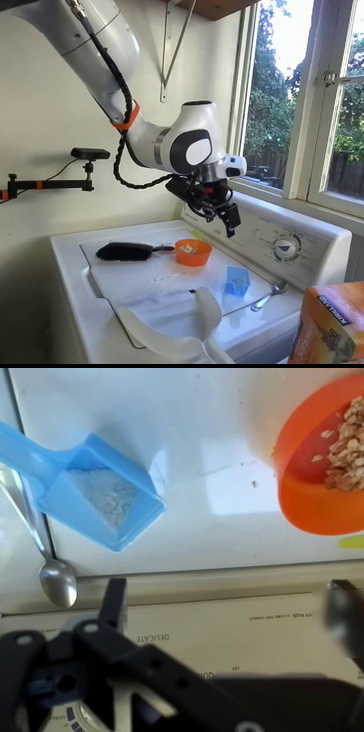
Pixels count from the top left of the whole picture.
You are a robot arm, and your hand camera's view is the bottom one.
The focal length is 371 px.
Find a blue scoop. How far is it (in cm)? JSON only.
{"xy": [76, 512], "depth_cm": 27.6}
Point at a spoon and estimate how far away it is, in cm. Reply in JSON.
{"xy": [58, 583], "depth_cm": 35.8}
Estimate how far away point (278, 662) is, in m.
0.367
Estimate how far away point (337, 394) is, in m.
0.234
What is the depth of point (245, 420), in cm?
27.0
